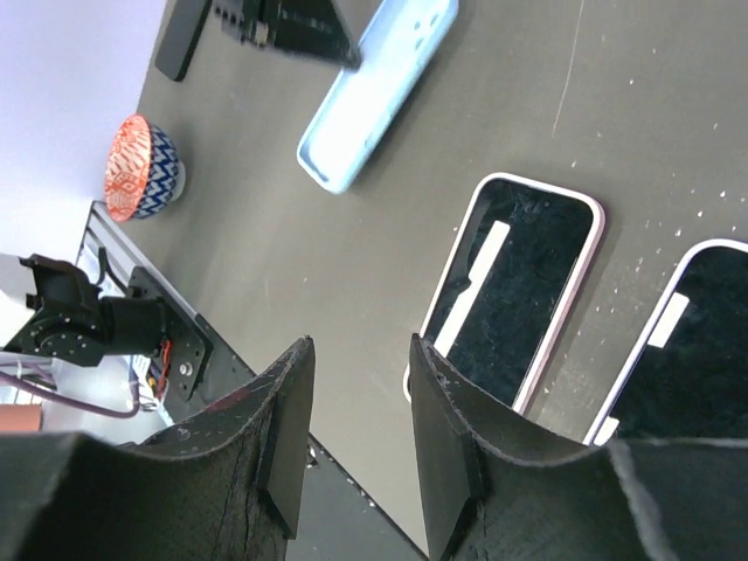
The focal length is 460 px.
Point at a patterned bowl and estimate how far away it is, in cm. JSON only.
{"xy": [144, 180], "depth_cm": 46.6}
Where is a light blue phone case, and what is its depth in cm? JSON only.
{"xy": [406, 29], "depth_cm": 32.3}
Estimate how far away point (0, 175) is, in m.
0.607
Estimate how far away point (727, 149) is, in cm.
20.7
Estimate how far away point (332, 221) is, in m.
0.365
